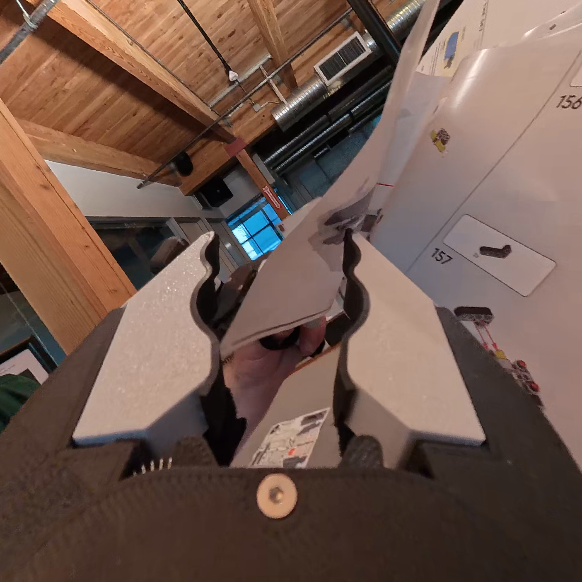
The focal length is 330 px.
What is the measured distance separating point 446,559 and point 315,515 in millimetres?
17

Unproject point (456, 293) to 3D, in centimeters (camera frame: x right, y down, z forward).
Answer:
(9.1, -0.1, 18.8)

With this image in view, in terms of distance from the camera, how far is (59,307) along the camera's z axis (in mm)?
848

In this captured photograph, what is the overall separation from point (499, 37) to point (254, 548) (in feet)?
1.109

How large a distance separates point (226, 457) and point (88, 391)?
33.9 cm

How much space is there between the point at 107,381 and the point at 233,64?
16.445 ft

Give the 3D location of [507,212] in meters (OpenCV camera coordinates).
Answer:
(0.113, -0.043, 0.177)

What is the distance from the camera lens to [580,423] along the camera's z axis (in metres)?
0.134

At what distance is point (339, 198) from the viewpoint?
0.132m

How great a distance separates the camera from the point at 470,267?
0.186m

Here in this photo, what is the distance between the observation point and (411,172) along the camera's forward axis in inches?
9.61

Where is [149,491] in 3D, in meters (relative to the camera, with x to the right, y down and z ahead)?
(-0.021, 0.029, 0.052)

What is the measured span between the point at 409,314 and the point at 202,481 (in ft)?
0.207

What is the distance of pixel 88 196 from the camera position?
10.674 ft

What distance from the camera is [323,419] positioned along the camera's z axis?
1.966 ft

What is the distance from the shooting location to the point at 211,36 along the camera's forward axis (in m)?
3.379

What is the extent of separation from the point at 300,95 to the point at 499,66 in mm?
4945

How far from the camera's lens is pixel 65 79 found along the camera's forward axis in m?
2.753
